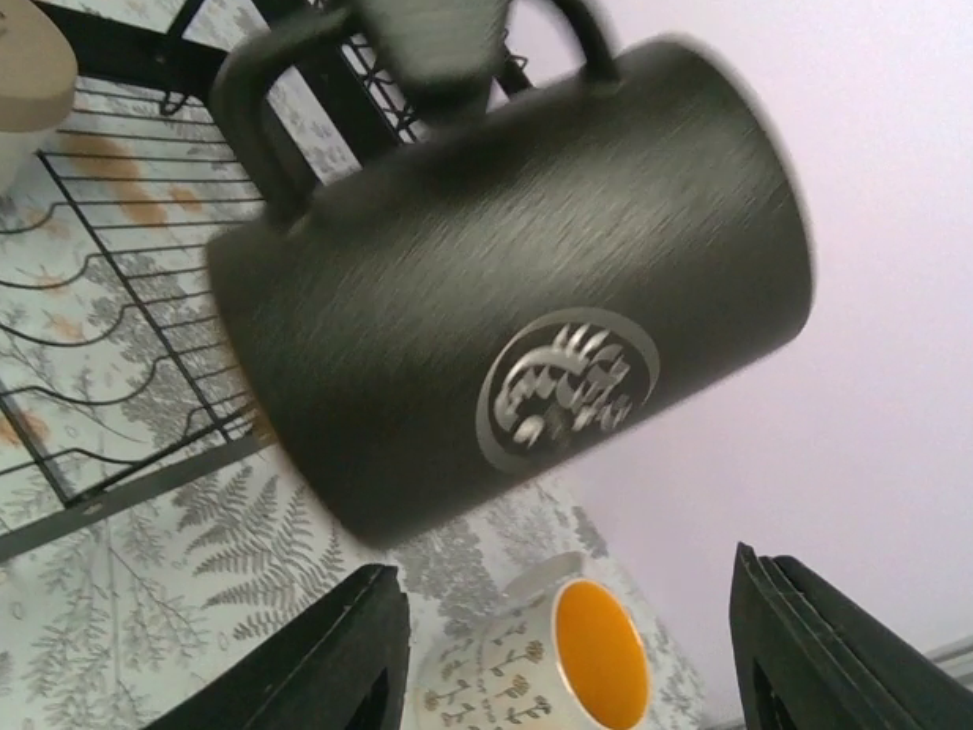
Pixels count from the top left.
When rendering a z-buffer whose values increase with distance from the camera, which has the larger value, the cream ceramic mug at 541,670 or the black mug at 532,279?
the cream ceramic mug

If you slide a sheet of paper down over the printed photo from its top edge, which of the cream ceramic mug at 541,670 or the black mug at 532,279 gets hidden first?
the black mug

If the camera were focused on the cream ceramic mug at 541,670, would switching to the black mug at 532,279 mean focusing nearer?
yes

